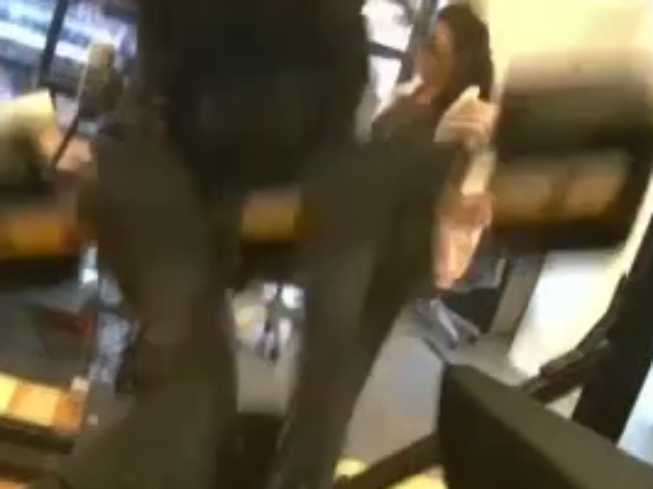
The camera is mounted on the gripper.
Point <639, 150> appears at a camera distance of 18.5 centimeters.
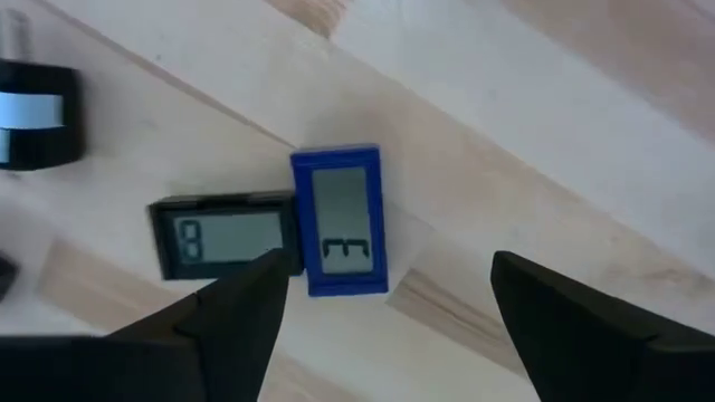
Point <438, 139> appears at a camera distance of 15.1 centimeters.
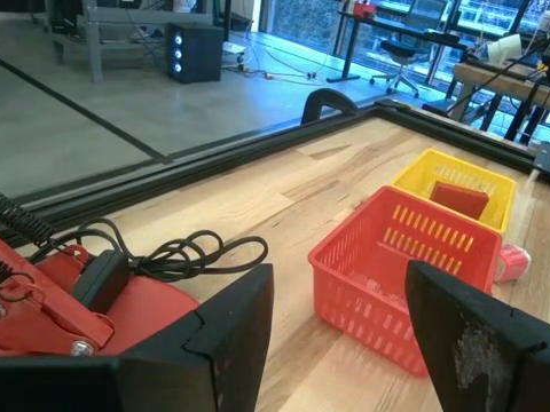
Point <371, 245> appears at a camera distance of 35.0 centimeters.
